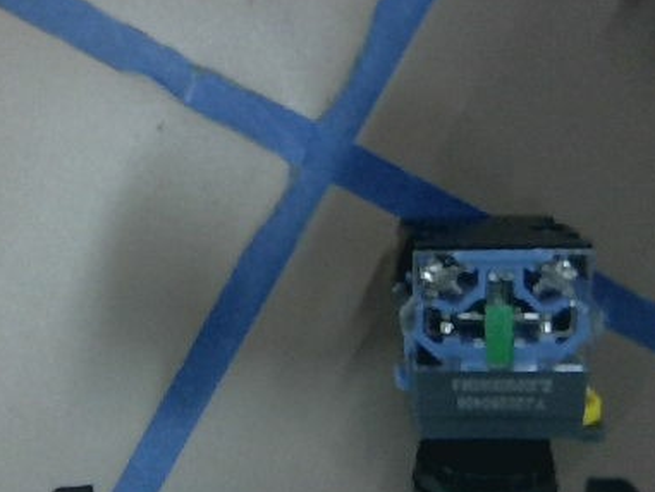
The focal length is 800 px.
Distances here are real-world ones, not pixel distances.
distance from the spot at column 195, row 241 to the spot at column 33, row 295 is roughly 41 mm
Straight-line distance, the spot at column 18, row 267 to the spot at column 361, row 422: 88 mm.
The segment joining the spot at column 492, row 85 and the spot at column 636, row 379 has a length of 75 mm.
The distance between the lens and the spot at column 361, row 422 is 191 mm.
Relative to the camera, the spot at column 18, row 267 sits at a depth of 182 mm.
